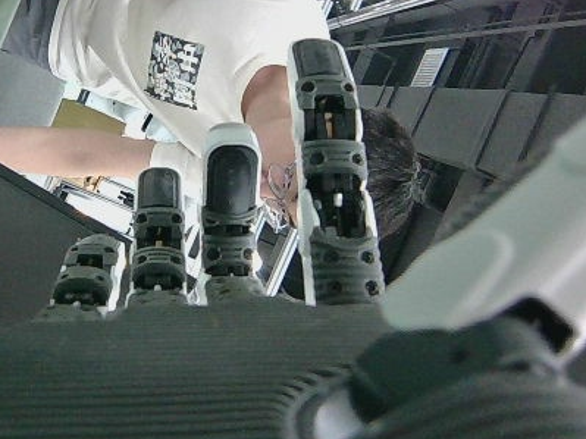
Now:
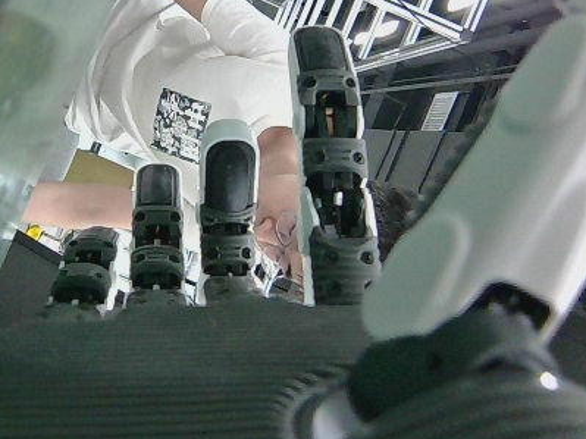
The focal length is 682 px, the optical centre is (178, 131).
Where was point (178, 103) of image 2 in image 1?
[170, 46]
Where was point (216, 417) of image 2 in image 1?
moved
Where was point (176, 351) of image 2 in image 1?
moved
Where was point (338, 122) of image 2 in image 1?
moved
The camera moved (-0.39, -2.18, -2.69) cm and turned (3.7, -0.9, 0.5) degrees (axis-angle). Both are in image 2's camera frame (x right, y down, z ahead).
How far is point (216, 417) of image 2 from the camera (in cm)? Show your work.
In image 1: it moved, so can't triangulate
Estimated depth ~ 12.0 cm
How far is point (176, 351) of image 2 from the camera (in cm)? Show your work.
In image 1: it moved, so can't triangulate
Estimated depth ~ 14.2 cm
